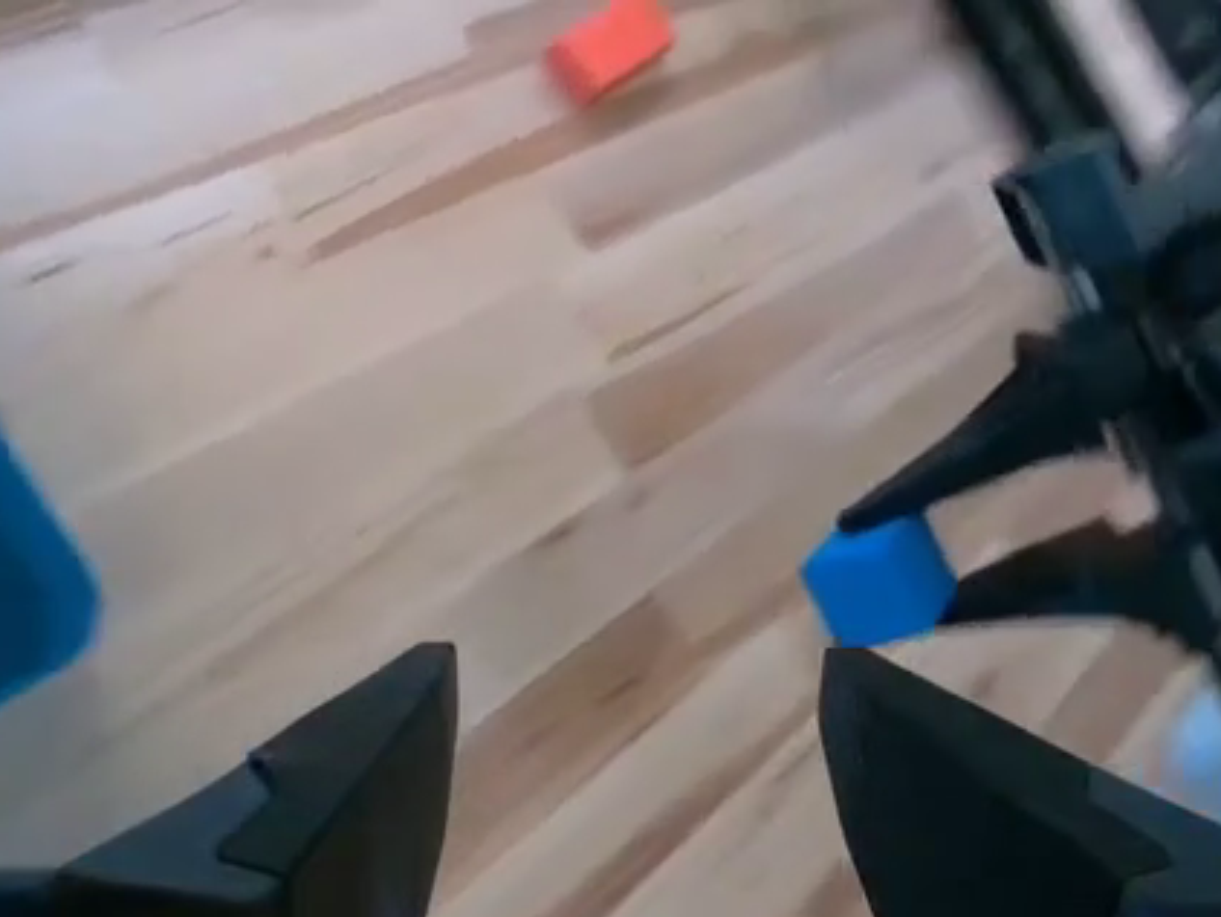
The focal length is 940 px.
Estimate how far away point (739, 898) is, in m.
0.38
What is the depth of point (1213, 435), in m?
0.24
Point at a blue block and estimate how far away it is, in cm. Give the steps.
Location: (875, 574)
Endpoints: (812, 598), (947, 570)
Size in pixels = √((947 − 812)² + (598 − 570)²) = 138 px
Actual size ≈ 4.1 cm
Depth = focal length × actual size / size in pixels = 940 × 4.1 / 138 = 27.9 cm
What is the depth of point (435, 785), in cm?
9.3
